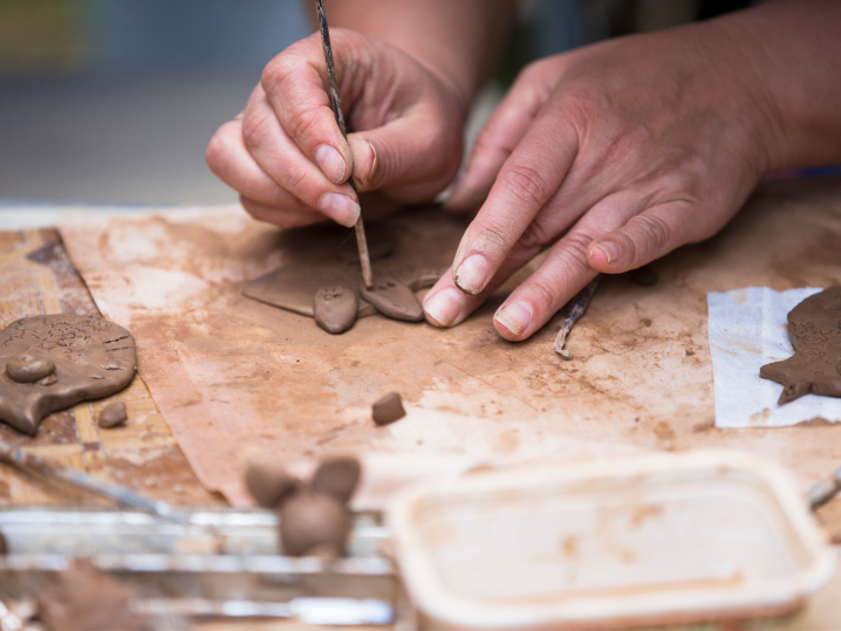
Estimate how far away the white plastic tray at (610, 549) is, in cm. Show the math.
Edge pixels: (398, 566), (821, 529)
Real size across the line of sight ≈ 12.1 cm
Apparent size = √((821 - 398)² + (566 - 529)²) = 425 px
Focal length ≈ 2030 px
Distance from the camera = focal length × real size / apparent size = 2030 × 12.1 / 425 = 57.8 cm
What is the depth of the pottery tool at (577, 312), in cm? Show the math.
Edge pixels: (599, 273), (565, 358)
Real size across the line of sight ≈ 3.2 cm
Apparent size = √((599 - 565)² + (358 - 273)²) = 92 px
Distance from the camera = focal length × real size / apparent size = 2030 × 3.2 / 92 = 70.6 cm
